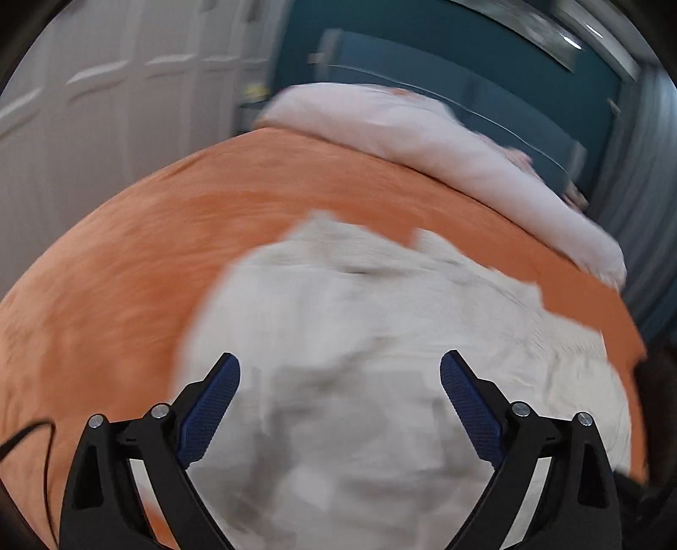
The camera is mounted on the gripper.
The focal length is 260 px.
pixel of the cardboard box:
Not in frame.
range to the spot at pixel (235,105) (centimeters):
134.4
the orange bedcover at pixel (126,253) observed depth (centimeters):
24.4
